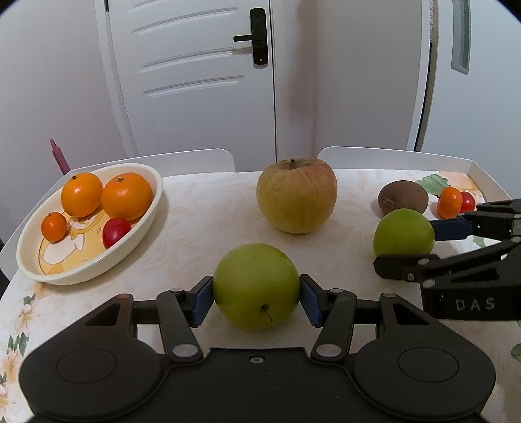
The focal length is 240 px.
If a radar at the camera scanned the scene, which of the large yellow apple near 296,195 or the green apple near 256,285 would give the longer echo delay?
(A) the large yellow apple (B) the green apple

(A) the large yellow apple

Using a camera frame where z increases straight out from the lens, is the z value of the green apple near 256,285 larger than that of the large yellow apple near 296,195?
(A) yes (B) no

(B) no

Sorting the green apple near 256,285 and the large yellow apple near 296,195 by pixel row counted from the top, smallest first, which ends up first in the list: the green apple near 256,285 or the large yellow apple near 296,195?
(A) the green apple (B) the large yellow apple

(B) the large yellow apple

